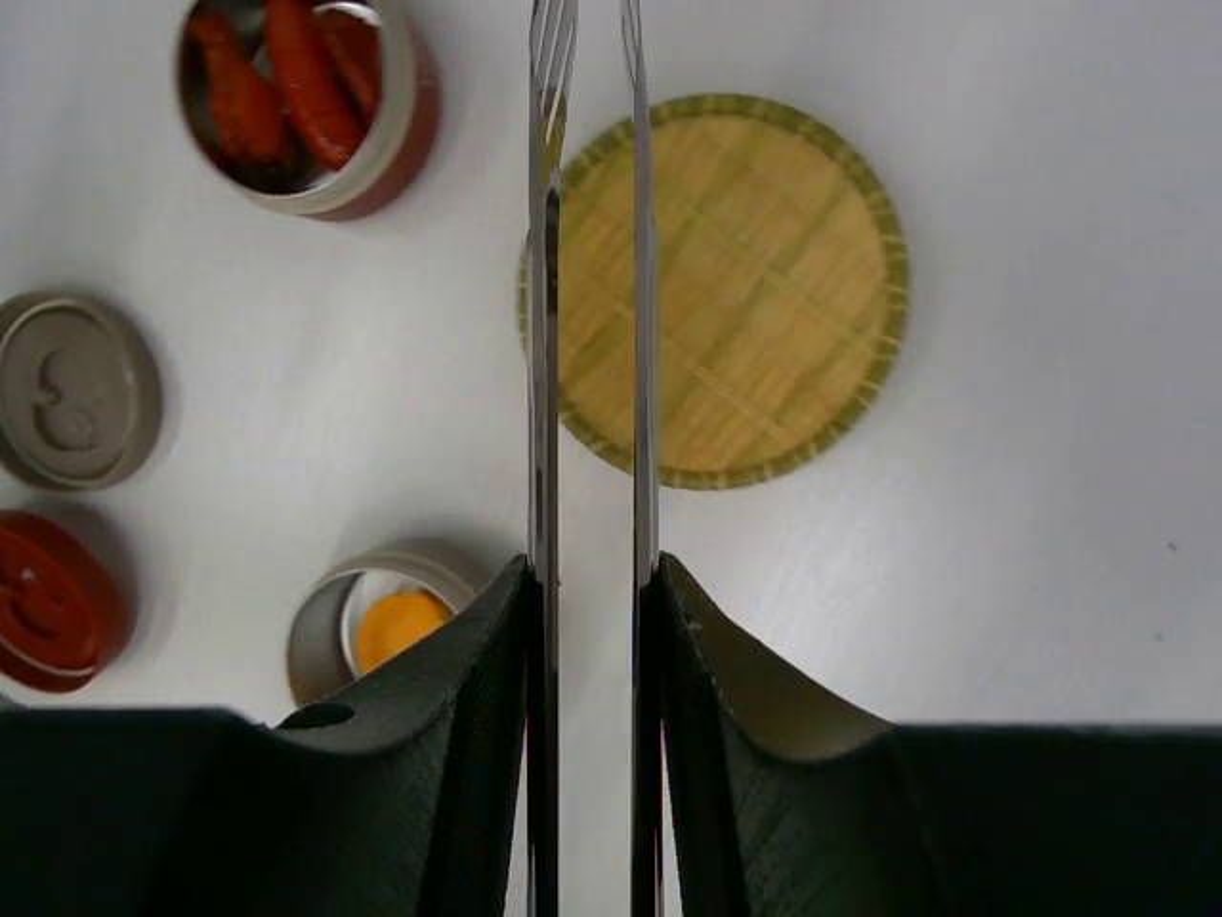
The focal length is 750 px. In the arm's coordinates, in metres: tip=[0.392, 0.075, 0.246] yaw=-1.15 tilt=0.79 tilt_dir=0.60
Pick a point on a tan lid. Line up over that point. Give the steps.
Tan lid: at (79, 371)
Where the gripper would land: (675, 462)
Error right in the picture ~ -0.348 m
Error up in the picture ~ 0.043 m
Picture right, in the arm's axes = (cos(yaw), sin(yaw)) = (cos(-1.15), sin(-1.15)) = (0.408, -0.913)
Picture up, in the arm's axes = (-sin(yaw), cos(yaw)) = (0.913, 0.408)
Move = error right * picture right + error up * picture up = -0.348 * (0.408, -0.913) + 0.043 * (0.913, 0.408) = (-0.103, 0.335) m
Target = tip + move = (0.392, 0.075) + (-0.103, 0.335) = (0.289, 0.410) m
Distance to move = sqrt((-0.103)**2 + 0.335**2) = 0.350 m
Lined up before moving (within 0.02 m)? 0.350 >= 0.02, so no
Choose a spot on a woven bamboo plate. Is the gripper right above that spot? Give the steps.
Woven bamboo plate: at (783, 253)
Where the gripper would land: (675, 462)
Error right in the picture ~ 0.048 m
Error up in the picture ~ 0.097 m
Picture right, in the arm's axes = (cos(yaw), sin(yaw)) = (cos(-1.15), sin(-1.15)) = (0.408, -0.913)
Picture up, in the arm's axes = (-sin(yaw), cos(yaw)) = (0.913, 0.408)
Move = error right * picture right + error up * picture up = 0.048 * (0.408, -0.913) + 0.097 * (0.913, 0.408) = (0.108, -0.004) m
Target = tip + move = (0.392, 0.075) + (0.108, -0.004) = (0.500, 0.071) m
Distance to move = sqrt(0.108**2 + (-0.004)**2) = 0.108 m
Lined up (within 0.02 m)? 0.108 >= 0.02, so no
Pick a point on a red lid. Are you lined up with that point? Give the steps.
Red lid: at (65, 621)
Where the gripper would land: (675, 462)
Error right in the picture ~ -0.359 m
Error up in the picture ~ -0.104 m
Picture right, in the arm's axes = (cos(yaw), sin(yaw)) = (cos(-1.15), sin(-1.15)) = (0.408, -0.913)
Picture up, in the arm's axes = (-sin(yaw), cos(yaw)) = (0.913, 0.408)
Move = error right * picture right + error up * picture up = -0.359 * (0.408, -0.913) + (-0.104) * (0.913, 0.408) = (-0.241, 0.285) m
Target = tip + move = (0.392, 0.075) + (-0.241, 0.285) = (0.151, 0.360) m
Distance to move = sqrt((-0.241)**2 + 0.285**2) = 0.373 m
Lined up (within 0.02 m)? 0.373 >= 0.02, so no
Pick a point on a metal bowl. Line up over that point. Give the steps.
Metal bowl: at (392, 153)
Where the gripper would land: (675, 462)
Error right in the picture ~ -0.130 m
Error up in the picture ~ 0.140 m
Picture right, in the arm's axes = (cos(yaw), sin(yaw)) = (cos(-1.15), sin(-1.15)) = (0.408, -0.913)
Picture up, in the arm's axes = (-sin(yaw), cos(yaw)) = (0.913, 0.408)
Move = error right * picture right + error up * picture up = -0.130 * (0.408, -0.913) + 0.140 * (0.913, 0.408) = (0.075, 0.176) m
Target = tip + move = (0.392, 0.075) + (0.075, 0.176) = (0.467, 0.251) m
Distance to move = sqrt(0.075**2 + 0.176**2) = 0.191 m
Lined up before moving (within 0.02 m)? 0.191 >= 0.02, so no
